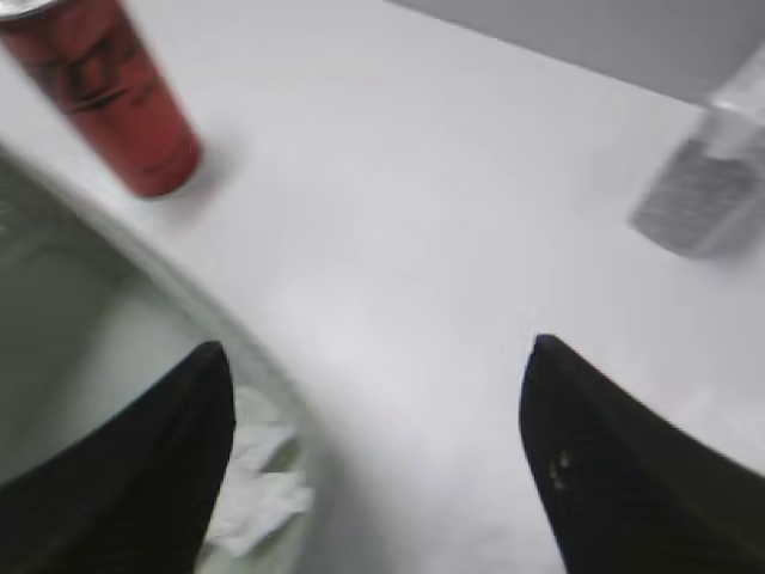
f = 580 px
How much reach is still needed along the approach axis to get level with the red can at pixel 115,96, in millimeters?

About 168 millimeters along the axis.

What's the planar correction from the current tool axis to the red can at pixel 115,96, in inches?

The gripper should go 4.4 inches to the left and 1.3 inches up.

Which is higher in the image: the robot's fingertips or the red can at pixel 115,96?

The red can at pixel 115,96 is higher in the image.

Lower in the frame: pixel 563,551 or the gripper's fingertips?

In the frame, pixel 563,551 appears lower than the gripper's fingertips.

